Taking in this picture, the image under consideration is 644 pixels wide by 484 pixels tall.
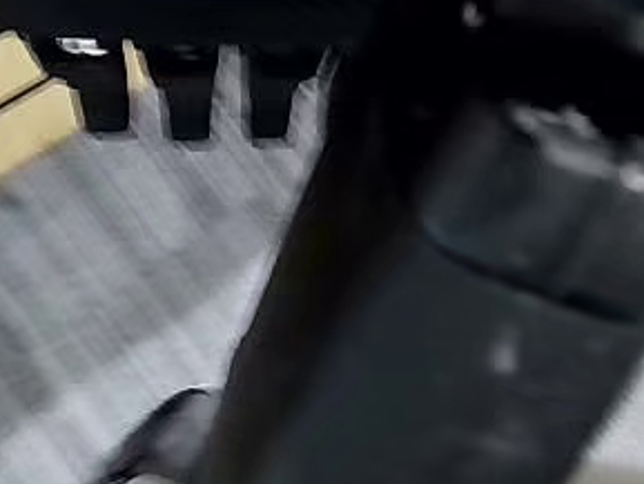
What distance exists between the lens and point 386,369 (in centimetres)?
5.7

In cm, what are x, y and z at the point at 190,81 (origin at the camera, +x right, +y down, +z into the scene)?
(-2.7, -3.3, 13.7)

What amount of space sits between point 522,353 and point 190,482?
5.1 cm

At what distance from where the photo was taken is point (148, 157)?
0.682 m

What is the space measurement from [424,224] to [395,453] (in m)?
0.022

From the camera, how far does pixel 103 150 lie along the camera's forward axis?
667mm

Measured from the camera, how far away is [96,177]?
0.659 metres

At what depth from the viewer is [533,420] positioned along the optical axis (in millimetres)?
58

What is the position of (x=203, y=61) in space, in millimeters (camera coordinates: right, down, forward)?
(-23, -36, 132)

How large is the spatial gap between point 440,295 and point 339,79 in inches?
0.88

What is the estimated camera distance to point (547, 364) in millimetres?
55

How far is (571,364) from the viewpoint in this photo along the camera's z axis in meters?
0.056

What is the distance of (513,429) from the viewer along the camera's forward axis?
5.9 cm

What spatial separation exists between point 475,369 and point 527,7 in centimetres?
2.8

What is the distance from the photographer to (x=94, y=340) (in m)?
0.627

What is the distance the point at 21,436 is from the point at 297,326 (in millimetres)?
618

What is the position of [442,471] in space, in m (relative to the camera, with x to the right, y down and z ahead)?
(0.010, 0.020, 0.061)
